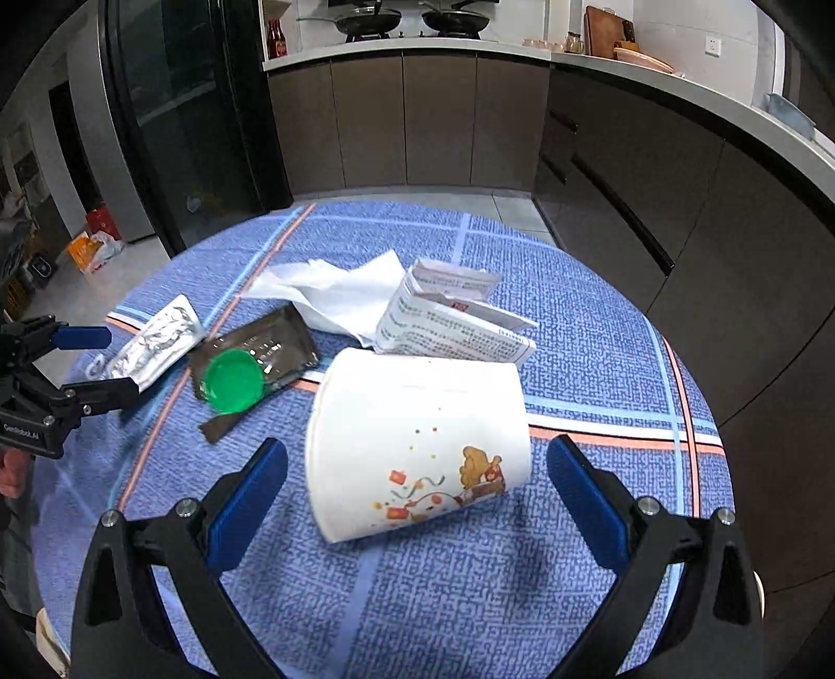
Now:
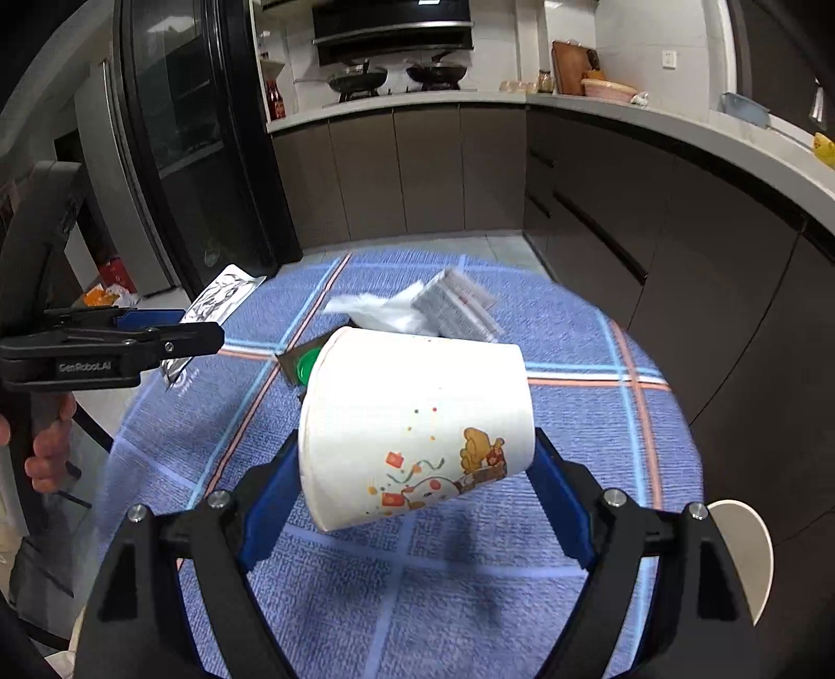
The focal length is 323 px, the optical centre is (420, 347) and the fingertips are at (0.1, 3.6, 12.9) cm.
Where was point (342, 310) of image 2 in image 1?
[275, 292]
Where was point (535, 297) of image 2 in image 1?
[566, 290]
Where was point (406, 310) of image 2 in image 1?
[370, 296]
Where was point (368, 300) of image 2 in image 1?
[318, 273]
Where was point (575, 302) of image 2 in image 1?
[618, 305]
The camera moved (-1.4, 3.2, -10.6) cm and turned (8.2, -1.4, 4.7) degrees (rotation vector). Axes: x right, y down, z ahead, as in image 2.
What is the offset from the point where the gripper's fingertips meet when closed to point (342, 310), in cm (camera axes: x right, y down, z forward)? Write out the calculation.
Match in image 1: (275, 292)
Lens distortion: too large to triangulate
Depth by eye ≈ 29.4 cm
Right of the camera ≈ -7.3 cm
Down from the camera ≈ -3.5 cm
Offset = (right, down, depth) − fingertips = (-7.3, -3.5, 29.4) − (0.1, 3.6, 12.9) = (-7.4, -7.1, 16.5) cm
Between the fingers? no
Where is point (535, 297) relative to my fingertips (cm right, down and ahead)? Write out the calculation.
Match in image 1: (566, 290)
Lens distortion: small
Without the rotation = (566, 290) rotated by (-8.2, 1.4, -4.7) degrees = (570, 324)
Parallax in x = 570 − 535 = 35 px
Pixels from centre = 570 − 420 = 150 px
Depth = (focal length × move right − pixels from centre × move ahead) / parallax = (323 × (-1.4) − 150 × (-10.6)) / 35 = (-452.2 − (-1590)) / 35 = 1137.8 / 35 = 32.5 cm
Right of the camera ≈ 12.3 cm
Down from the camera ≈ -5.3 cm
Offset = (right, down, depth) − fingertips = (12.3, -5.3, 32.5) − (0.1, 3.6, 12.9) = (12.2, -8.9, 19.6) cm
Between the fingers? no
